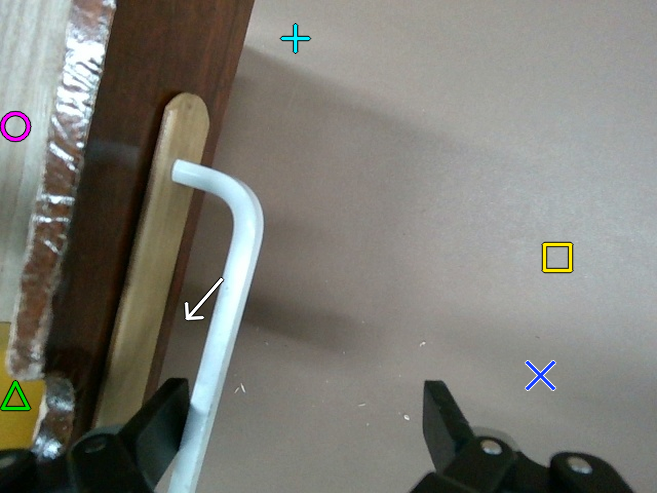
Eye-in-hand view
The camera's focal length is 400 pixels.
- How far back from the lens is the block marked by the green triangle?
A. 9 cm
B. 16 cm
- B
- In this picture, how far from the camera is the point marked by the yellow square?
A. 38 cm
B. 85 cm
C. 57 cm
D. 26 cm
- D
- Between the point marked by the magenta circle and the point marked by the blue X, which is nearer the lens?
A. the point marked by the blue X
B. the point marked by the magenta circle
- B
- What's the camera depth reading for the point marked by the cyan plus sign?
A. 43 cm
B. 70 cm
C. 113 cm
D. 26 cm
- D
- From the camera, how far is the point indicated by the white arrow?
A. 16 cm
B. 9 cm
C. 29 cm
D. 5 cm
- C
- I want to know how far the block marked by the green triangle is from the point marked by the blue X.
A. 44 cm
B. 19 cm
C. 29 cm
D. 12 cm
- C
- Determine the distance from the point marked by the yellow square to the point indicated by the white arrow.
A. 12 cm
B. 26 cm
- B
